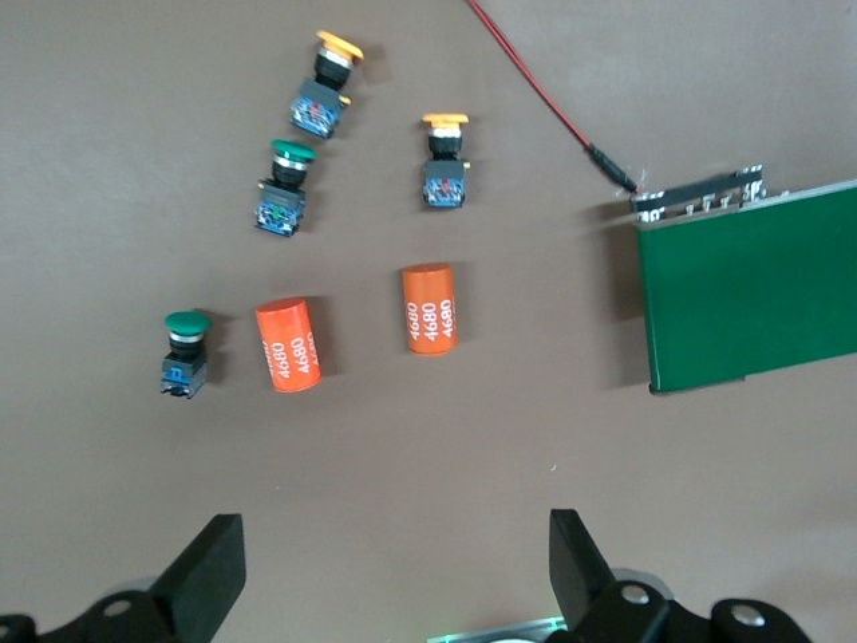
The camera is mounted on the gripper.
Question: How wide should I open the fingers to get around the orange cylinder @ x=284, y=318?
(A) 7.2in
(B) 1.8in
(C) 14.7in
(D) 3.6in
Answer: (B)

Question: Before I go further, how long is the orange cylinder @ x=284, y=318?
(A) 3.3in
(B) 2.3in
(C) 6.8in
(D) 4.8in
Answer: (A)

